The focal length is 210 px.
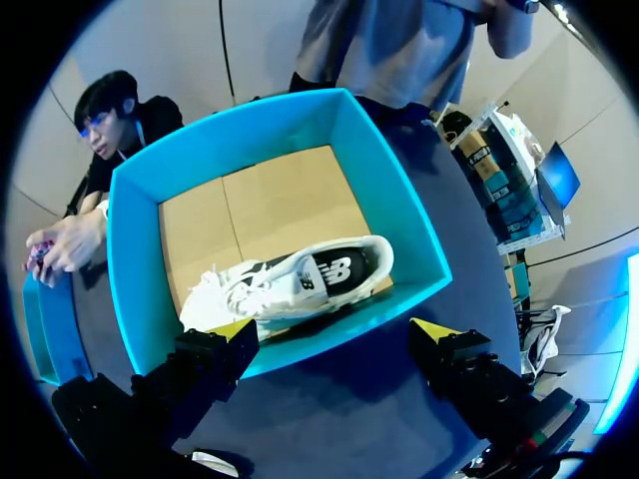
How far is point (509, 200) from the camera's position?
0.88 metres

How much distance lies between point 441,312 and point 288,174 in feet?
1.23

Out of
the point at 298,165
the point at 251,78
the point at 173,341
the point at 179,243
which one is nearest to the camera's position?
the point at 173,341

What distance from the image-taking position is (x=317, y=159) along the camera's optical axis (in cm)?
36.2

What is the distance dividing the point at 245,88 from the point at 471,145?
1521mm

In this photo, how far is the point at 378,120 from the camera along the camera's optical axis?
1.380 ft

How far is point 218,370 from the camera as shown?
63mm

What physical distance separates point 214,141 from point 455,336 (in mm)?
338

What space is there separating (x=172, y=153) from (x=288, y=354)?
299mm

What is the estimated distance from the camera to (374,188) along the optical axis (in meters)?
0.29

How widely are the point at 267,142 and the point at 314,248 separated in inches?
8.05

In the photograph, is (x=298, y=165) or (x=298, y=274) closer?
(x=298, y=274)

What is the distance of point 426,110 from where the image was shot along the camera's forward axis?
423 mm

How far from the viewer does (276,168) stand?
13.56 inches

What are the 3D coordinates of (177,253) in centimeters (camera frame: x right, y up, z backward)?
(-26.0, -1.4, -28.0)

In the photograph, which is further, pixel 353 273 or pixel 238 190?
pixel 238 190

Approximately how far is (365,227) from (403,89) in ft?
0.89

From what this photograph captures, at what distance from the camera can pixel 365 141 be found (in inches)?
10.27

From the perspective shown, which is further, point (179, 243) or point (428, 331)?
point (179, 243)

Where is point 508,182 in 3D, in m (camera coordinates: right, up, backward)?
(0.995, 0.360, -0.847)

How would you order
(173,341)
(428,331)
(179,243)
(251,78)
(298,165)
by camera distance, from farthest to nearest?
(251,78) → (298,165) → (179,243) → (173,341) → (428,331)

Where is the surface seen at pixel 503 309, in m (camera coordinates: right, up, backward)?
(0.416, -0.158, -0.372)

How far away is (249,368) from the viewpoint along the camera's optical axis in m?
0.15
